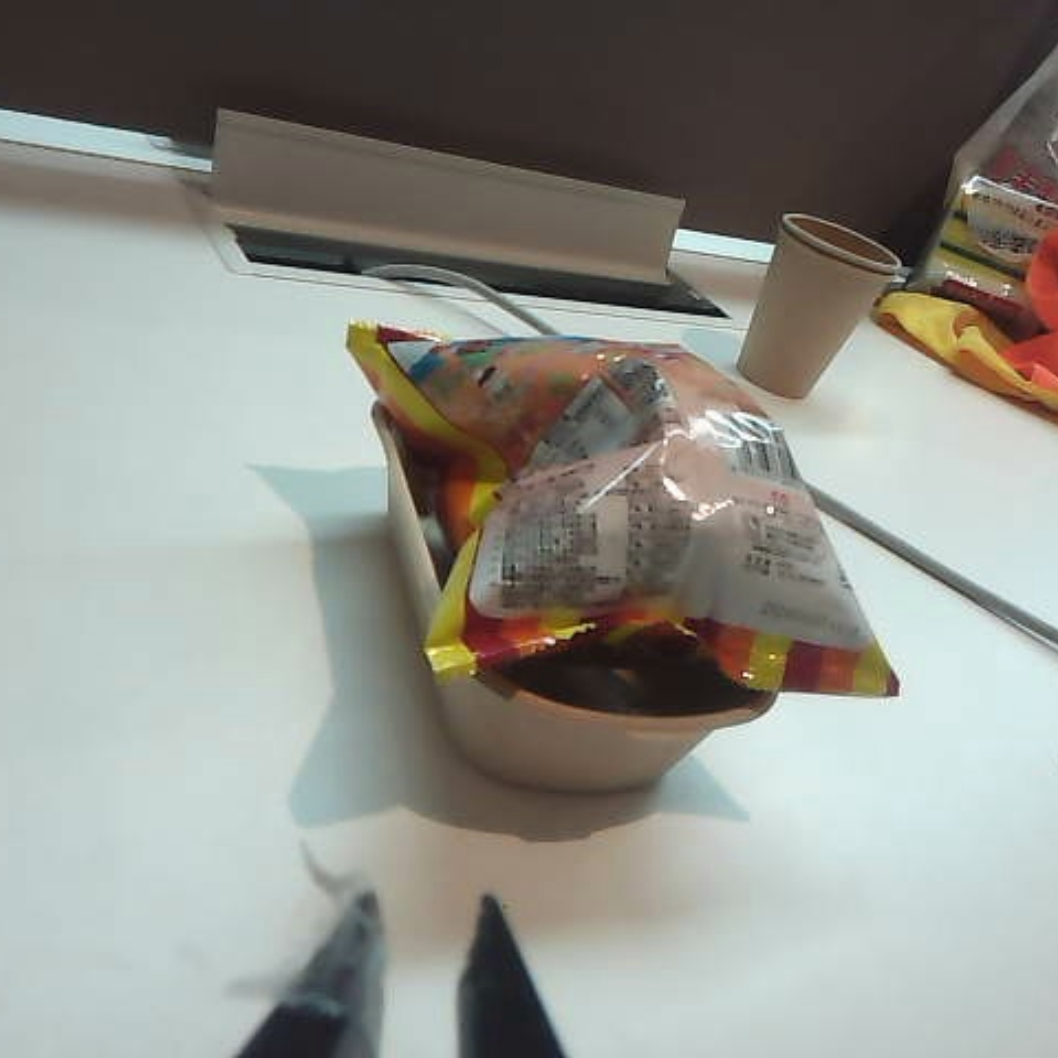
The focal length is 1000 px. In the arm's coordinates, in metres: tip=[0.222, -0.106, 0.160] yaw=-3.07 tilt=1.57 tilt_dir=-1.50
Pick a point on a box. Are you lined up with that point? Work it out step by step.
Box: at (569, 726)
Spot straight below the gripper: below the picture
Offset right in the picture ~ 0.046 m
Offset up in the picture ~ 0.146 m
Picture right, in the arm's axes = (cos(yaw), sin(yaw)) = (cos(-3.07), sin(-3.07)) = (-0.997, -0.072)
Picture up, in the arm's axes = (-sin(yaw), cos(yaw)) = (0.072, -0.997)
Move = offset right * picture right + offset up * picture up = 0.046 * (-0.997, -0.072) + 0.146 * (0.072, -0.997) = (-0.035, -0.149) m
Goal = tip + move = (0.222, -0.106) + (-0.035, -0.149) = (0.187, -0.255) m
Length of the move = sqrt((-0.035)**2 + (-0.149)**2) = 0.153 m
Lined up (within 0.02 m)? 0.153 >= 0.02, so no
